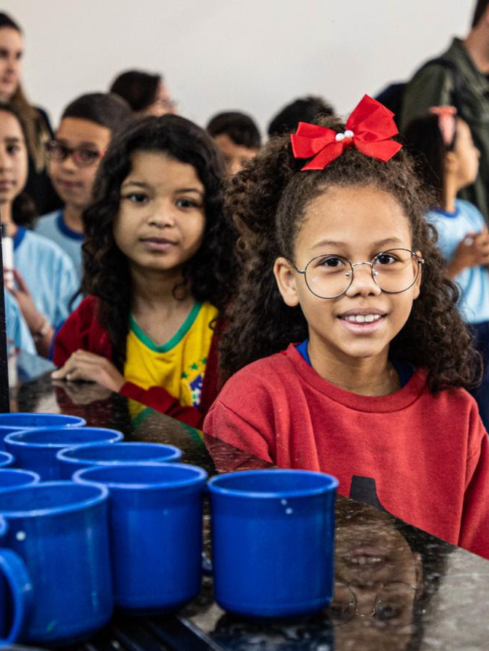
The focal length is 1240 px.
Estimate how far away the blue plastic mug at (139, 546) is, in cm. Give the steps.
Endpoints: (138, 462), (138, 612)
True size ≈ 12.0 cm
Size in the image = 612 − 462 = 150 px
Distance = focal length × true size ÷ size in the image = 1240 × 12.0 ÷ 150 = 99.2 cm
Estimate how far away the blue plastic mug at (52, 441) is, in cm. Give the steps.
Endpoints: (4, 446), (123, 438)
True size ≈ 11.4 cm
Size in the image = √((123 − 4)² + (446 − 438)²) = 119 px
Distance = focal length × true size ÷ size in the image = 1240 × 11.4 ÷ 119 = 118.8 cm
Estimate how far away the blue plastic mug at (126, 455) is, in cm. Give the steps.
Endpoints: (58, 467), (178, 448)
True size ≈ 11.3 cm
Size in the image = √((178 − 58)² + (467 − 448)²) = 121 px
Distance = focal length × true size ÷ size in the image = 1240 × 11.3 ÷ 121 = 115.8 cm
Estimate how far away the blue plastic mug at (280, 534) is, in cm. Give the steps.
Endpoints: (272, 469), (272, 618)
True size ≈ 11.7 cm
Size in the image = 618 − 469 = 149 px
Distance = focal length × true size ÷ size in the image = 1240 × 11.7 ÷ 149 = 97.4 cm
